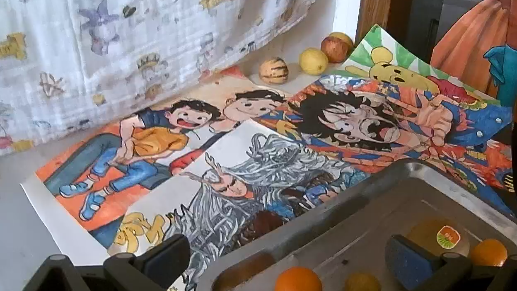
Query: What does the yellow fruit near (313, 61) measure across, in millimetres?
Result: ~57mm
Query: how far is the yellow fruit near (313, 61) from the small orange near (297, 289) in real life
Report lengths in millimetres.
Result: ~481mm
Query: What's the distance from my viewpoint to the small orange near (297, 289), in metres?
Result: ~0.199m
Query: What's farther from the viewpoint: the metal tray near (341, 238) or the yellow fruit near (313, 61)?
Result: the yellow fruit
